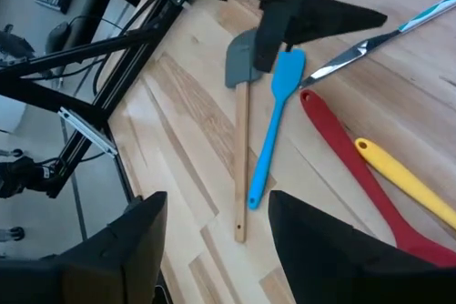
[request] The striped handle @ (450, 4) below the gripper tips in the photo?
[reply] No.
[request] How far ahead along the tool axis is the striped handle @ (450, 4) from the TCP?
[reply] 19.8 centimetres.
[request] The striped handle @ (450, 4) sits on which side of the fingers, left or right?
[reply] Right.
